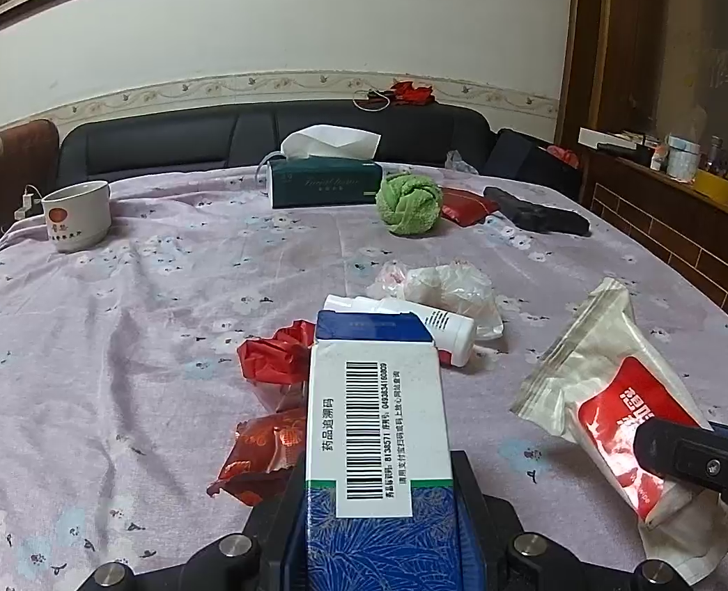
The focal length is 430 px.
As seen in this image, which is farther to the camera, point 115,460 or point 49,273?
point 49,273

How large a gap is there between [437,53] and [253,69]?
0.780 m

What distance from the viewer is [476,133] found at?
1.563 metres

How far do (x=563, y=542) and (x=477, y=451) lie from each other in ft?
0.209

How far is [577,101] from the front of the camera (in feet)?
4.642

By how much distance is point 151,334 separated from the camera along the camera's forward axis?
26.7 centimetres

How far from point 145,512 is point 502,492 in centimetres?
15.9

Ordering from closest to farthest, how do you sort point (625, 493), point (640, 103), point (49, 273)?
point (625, 493) → point (49, 273) → point (640, 103)

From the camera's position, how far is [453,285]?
0.280 m

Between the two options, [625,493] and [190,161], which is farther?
[190,161]

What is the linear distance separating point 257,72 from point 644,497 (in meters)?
1.909

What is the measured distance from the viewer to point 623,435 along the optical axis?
13.4cm

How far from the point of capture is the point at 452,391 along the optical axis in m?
0.235

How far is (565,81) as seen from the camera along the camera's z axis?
144.3cm

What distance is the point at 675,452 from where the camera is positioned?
109 millimetres

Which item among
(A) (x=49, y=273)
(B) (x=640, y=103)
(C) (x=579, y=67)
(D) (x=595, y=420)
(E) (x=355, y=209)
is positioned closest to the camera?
(D) (x=595, y=420)

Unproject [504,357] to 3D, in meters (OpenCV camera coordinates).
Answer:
(0.092, 0.039, 0.269)

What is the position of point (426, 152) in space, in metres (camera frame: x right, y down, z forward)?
(0.232, -0.553, 1.566)

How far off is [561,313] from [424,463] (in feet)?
0.924

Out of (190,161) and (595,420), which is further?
(190,161)

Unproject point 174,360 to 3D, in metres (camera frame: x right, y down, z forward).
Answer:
(-0.117, 0.037, 0.244)

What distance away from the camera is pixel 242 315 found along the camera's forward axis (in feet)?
0.973

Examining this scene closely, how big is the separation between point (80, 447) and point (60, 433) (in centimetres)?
2.0
